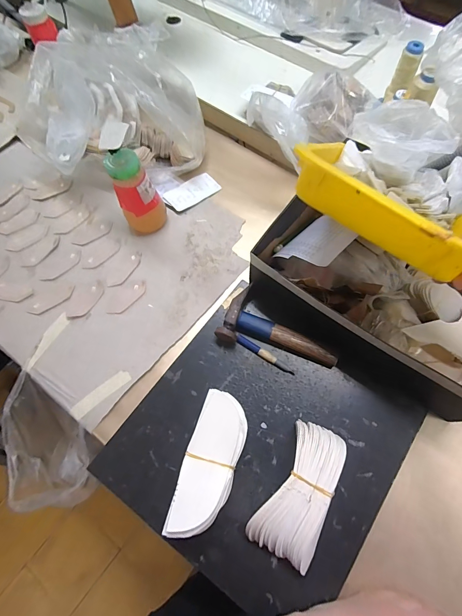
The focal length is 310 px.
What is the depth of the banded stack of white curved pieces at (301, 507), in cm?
33.9
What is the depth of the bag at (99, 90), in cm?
53.5
